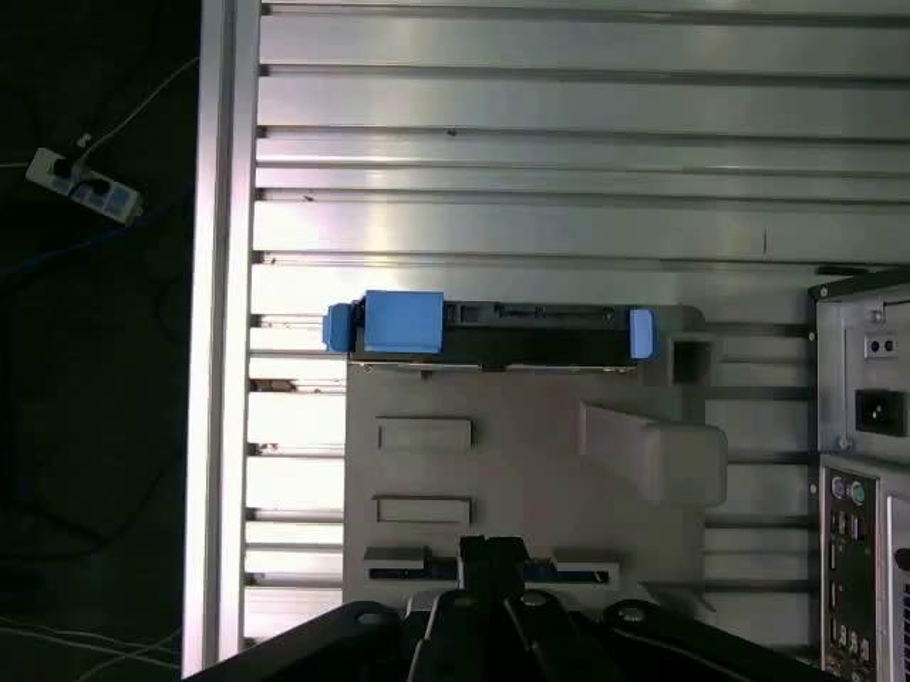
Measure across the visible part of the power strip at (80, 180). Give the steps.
Actual size ≈ 24.5 cm
Opposite edges: (33, 158), (142, 209)
Size in pixels = √((142 - 33)² + (209 - 158)²) = 120 px
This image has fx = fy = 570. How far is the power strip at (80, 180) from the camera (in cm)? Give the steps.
Distance = focal length · actual size / size in pixels = 570 · 24.5 / 120 = 116.4 cm
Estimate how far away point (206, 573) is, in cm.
34.5
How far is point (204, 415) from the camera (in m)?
0.348
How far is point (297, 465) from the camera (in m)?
0.348
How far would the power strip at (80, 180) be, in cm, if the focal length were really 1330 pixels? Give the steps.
Distance = focal length · actual size / size in pixels = 1330 · 24.5 / 120 = 271.5 cm
